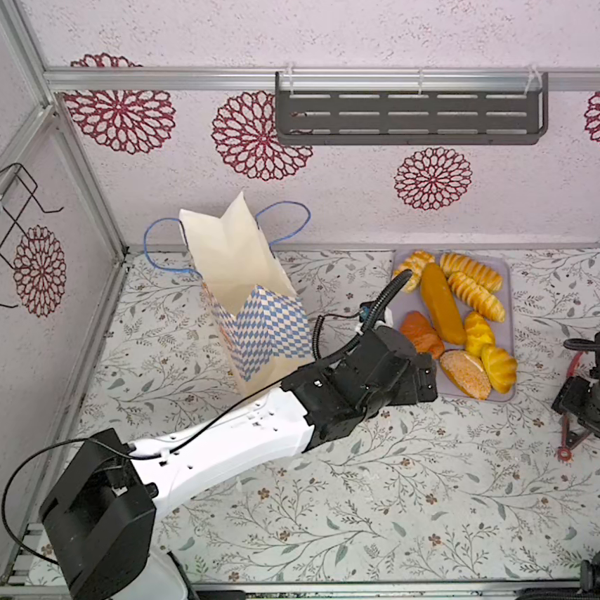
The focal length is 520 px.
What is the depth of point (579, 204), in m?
1.210
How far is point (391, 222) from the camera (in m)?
1.241
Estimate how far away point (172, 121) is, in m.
1.030
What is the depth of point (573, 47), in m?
0.926
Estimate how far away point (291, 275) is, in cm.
119.3
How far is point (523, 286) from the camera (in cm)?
117.6
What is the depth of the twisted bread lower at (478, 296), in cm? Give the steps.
Edges: (449, 273), (506, 318)
Physical span ≈ 14.8 cm
Span in pixels = √((506 − 449)² + (318 − 273)²) = 73 px
Distance from the camera = focal length × physical span ÷ span in pixels = 520 × 14.8 ÷ 73 = 105.4 cm
